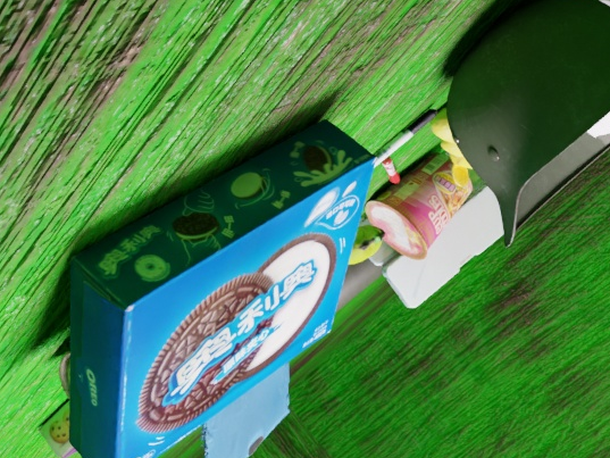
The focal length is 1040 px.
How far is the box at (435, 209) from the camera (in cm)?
133.8
